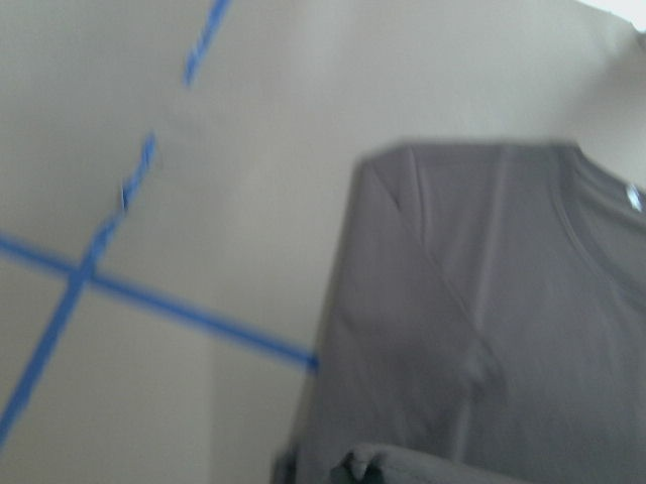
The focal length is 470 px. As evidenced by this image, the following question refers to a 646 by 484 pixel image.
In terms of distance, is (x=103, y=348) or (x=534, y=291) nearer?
(x=103, y=348)

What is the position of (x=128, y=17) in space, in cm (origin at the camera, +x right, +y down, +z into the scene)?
(-14.0, -16.4, 33.7)

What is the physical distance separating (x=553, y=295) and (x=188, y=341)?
0.266m

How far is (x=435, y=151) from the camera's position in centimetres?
36.7

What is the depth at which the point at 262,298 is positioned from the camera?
304mm

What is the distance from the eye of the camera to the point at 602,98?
426 mm

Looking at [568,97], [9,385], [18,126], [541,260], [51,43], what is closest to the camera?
[9,385]

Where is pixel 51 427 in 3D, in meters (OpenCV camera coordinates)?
(-0.150, 0.101, 0.258)

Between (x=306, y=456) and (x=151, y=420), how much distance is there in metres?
0.093

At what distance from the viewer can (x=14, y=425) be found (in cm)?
25.4

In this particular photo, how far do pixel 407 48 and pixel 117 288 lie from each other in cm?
29.0

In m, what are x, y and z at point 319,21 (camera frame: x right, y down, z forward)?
(-0.003, -0.178, 0.375)

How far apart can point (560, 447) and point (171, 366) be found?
0.266 meters

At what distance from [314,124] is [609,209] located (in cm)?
25.6

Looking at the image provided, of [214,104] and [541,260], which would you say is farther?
[541,260]

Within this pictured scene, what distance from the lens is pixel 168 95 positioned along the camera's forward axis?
12.91 inches

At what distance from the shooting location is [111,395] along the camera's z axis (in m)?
0.269

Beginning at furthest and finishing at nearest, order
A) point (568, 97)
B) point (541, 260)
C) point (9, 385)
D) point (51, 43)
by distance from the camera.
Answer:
point (568, 97) > point (541, 260) > point (51, 43) > point (9, 385)

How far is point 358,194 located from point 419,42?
0.500 feet

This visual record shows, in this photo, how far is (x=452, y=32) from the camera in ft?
1.328

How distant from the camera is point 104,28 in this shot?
330 mm

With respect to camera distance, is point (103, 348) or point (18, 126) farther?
point (18, 126)

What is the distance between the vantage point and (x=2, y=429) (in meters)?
0.252
